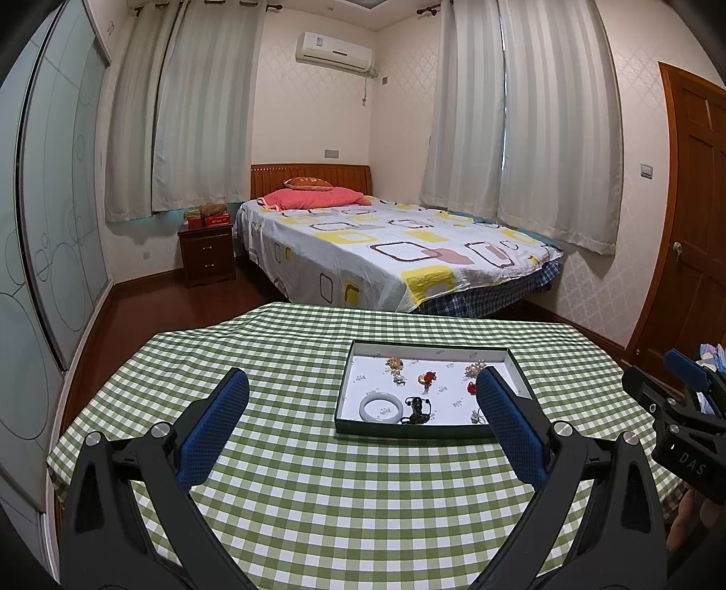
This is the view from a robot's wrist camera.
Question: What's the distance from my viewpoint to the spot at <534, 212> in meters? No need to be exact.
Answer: It's roughly 1.6 meters from the lens.

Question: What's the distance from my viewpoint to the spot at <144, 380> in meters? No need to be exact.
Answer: It's roughly 0.4 meters from the lens.

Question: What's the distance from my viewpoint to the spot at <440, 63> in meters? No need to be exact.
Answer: It's roughly 1.7 meters from the lens.

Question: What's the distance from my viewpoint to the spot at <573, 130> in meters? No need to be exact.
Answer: It's roughly 1.2 meters from the lens.

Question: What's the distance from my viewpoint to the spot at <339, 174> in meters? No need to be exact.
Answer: It's roughly 2.8 meters from the lens.

